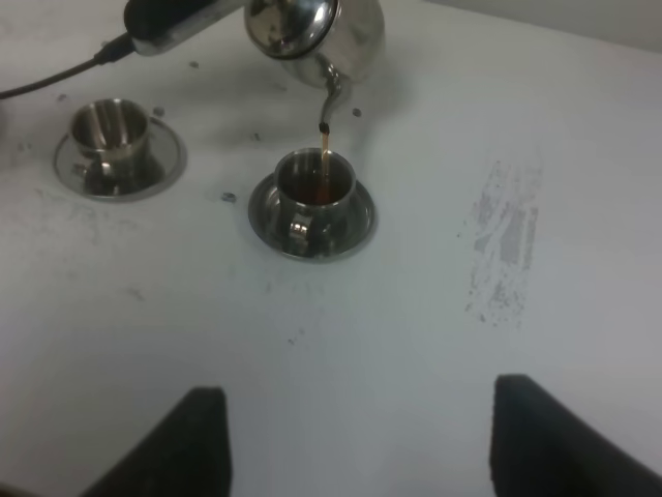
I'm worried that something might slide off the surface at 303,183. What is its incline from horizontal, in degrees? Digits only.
51
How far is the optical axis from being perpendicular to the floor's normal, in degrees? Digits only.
51
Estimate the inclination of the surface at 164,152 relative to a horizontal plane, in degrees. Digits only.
29
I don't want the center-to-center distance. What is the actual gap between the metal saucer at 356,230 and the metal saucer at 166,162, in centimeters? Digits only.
6.3
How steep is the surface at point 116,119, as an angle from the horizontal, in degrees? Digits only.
61
